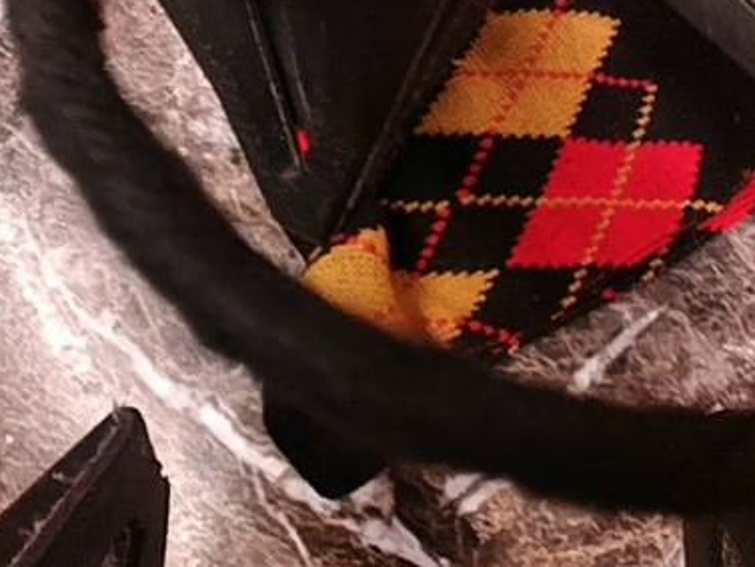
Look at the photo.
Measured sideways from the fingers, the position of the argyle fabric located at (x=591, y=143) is 3.9cm to the right.
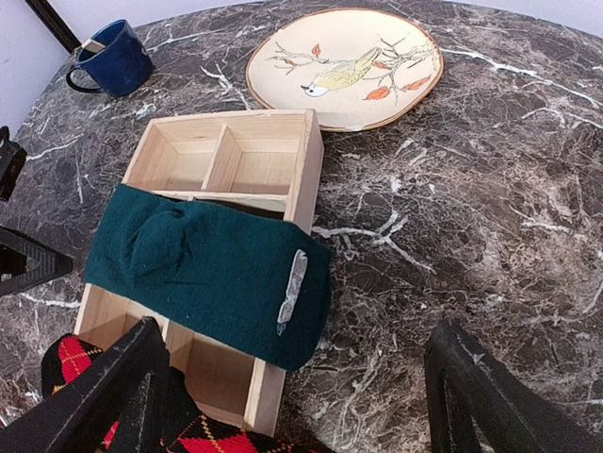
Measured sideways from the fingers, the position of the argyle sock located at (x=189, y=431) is 5.4cm to the left.
